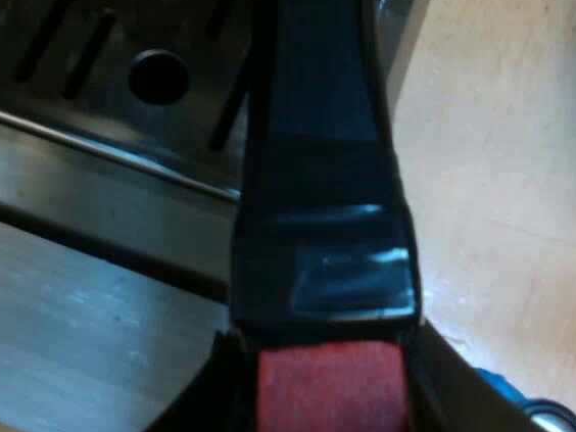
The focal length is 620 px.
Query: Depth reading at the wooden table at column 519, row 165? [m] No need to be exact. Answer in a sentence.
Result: The camera sees the wooden table at column 519, row 165 at a depth of 0.25 m.
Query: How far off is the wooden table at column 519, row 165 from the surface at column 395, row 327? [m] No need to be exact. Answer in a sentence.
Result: Between the surface at column 395, row 327 and the wooden table at column 519, row 165, the distance is 0.19 m.
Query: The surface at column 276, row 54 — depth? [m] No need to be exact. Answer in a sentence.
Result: In camera coordinates, the surface at column 276, row 54 has a depth of 0.10 m.
